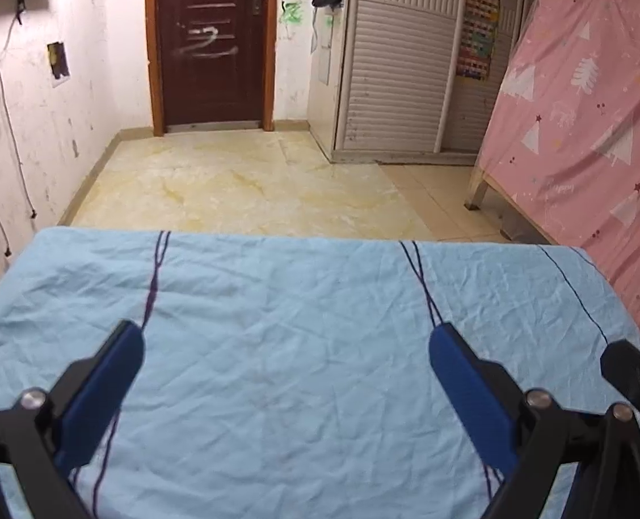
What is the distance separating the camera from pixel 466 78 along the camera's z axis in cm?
199.0

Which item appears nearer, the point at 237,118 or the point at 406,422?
the point at 406,422

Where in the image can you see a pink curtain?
(621, 130)

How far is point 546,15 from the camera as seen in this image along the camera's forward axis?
1.12 m

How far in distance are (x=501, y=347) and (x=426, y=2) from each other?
2.11m

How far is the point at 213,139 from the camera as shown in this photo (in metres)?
2.29

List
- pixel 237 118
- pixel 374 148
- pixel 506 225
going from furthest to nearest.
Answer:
pixel 237 118
pixel 374 148
pixel 506 225

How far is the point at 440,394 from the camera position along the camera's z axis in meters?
0.19

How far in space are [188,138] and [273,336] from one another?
2.42 meters

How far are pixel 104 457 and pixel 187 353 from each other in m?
0.08

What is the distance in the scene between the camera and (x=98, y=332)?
7.49 inches

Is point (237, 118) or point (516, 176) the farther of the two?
point (237, 118)

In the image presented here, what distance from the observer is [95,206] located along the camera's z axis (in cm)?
154.0

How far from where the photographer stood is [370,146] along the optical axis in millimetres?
2148

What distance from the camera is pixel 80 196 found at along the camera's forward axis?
1.53 m

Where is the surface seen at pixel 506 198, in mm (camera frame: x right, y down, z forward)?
(956, -291, 1578)

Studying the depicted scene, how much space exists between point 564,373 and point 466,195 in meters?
2.02

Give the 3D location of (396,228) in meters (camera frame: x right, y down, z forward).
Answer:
(0.373, -0.150, 1.676)
